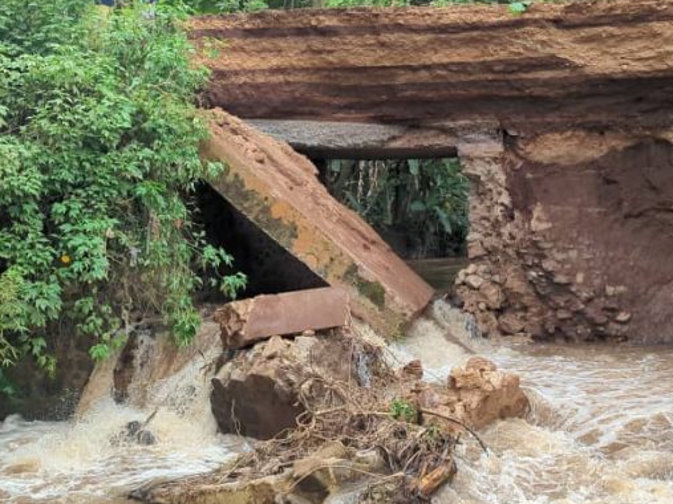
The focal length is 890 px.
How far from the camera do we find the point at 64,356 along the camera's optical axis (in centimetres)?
783

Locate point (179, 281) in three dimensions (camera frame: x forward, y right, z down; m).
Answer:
(7.98, -1.40, 0.26)

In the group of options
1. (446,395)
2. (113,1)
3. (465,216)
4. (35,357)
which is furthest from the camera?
(465,216)

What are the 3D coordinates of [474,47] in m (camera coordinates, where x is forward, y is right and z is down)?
(9.30, 1.46, -2.16)

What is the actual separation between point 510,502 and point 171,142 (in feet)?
14.6

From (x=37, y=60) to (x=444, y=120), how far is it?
4.45m

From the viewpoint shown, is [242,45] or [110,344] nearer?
[110,344]

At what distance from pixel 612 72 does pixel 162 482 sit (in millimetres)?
5968

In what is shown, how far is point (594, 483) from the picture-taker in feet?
17.9

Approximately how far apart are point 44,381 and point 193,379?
1.34 metres

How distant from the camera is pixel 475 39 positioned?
9.27 m

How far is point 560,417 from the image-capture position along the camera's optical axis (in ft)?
22.5

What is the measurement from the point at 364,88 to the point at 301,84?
0.72 metres

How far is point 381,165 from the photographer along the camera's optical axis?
17.3 metres

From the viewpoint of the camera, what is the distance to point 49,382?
307 inches

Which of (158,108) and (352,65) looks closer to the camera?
(158,108)

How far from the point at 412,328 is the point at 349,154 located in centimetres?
321

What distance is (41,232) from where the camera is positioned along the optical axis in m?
7.37

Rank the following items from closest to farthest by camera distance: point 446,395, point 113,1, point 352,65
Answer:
point 446,395 → point 352,65 → point 113,1

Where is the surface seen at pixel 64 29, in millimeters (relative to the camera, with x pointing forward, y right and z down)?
(8340, -2547, -2083)

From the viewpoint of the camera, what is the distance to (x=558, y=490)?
5421 mm

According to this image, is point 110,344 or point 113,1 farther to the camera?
point 113,1

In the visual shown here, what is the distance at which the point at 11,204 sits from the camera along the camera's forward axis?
7.31 m
